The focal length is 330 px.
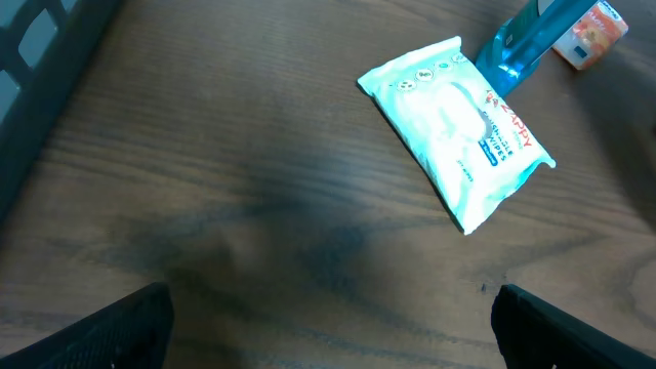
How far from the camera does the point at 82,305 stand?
15.7cm

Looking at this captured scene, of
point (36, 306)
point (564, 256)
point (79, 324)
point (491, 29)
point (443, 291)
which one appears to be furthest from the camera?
point (491, 29)

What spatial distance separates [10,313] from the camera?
150 mm

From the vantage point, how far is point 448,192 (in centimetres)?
21.2

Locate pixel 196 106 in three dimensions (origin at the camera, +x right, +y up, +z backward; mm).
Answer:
(-85, 50, -210)

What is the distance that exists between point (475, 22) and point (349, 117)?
176 mm

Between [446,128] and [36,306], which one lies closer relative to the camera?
[36,306]

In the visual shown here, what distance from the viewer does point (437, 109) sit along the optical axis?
8.60 inches

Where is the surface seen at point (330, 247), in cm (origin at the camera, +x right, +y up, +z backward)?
(0.0, -3.6, -19.4)

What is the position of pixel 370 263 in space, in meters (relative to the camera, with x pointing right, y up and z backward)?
(0.023, -0.046, -0.195)

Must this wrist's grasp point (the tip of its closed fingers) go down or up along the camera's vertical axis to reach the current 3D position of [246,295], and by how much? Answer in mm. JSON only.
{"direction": "down", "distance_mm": 24}

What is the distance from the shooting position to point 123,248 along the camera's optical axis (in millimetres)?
170

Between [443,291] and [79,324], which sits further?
[443,291]

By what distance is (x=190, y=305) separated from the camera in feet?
0.547

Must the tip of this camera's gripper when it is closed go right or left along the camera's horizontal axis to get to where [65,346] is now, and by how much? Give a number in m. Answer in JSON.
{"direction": "left", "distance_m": 0.048}

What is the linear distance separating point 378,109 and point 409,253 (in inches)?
4.13

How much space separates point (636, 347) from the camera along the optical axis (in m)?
0.212

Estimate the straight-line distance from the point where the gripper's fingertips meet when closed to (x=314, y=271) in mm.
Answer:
93

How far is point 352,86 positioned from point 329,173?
0.074 meters

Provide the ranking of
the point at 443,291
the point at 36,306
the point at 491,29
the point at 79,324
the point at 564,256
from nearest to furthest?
the point at 79,324
the point at 36,306
the point at 443,291
the point at 564,256
the point at 491,29

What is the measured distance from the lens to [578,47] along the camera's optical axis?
0.300m

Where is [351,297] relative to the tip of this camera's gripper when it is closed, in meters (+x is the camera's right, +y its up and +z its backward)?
(0.012, -0.029, -0.090)

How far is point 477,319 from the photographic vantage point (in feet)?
0.645

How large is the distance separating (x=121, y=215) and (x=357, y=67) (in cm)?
18.5

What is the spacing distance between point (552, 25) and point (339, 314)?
0.740 ft

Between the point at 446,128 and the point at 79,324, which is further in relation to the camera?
the point at 446,128

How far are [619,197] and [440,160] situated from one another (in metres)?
0.167
